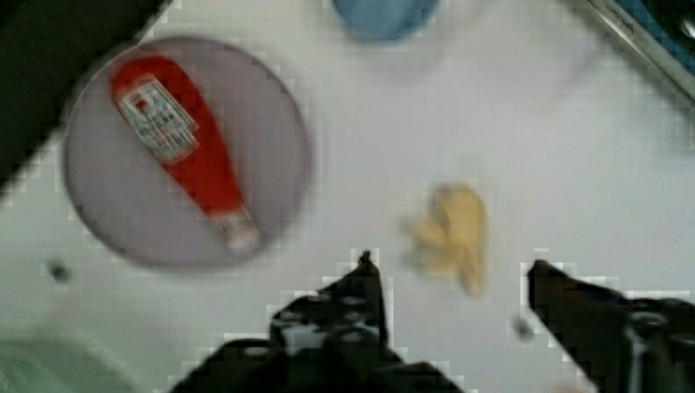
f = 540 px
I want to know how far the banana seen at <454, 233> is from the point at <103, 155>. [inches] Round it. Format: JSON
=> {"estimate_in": 15}
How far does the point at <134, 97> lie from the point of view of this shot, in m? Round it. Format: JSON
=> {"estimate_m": 0.53}
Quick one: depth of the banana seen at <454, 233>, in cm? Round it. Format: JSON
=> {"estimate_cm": 56}
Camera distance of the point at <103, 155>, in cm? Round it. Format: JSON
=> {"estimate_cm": 56}
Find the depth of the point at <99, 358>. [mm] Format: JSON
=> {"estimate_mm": 577}
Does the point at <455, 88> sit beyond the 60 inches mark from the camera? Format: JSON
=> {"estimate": false}
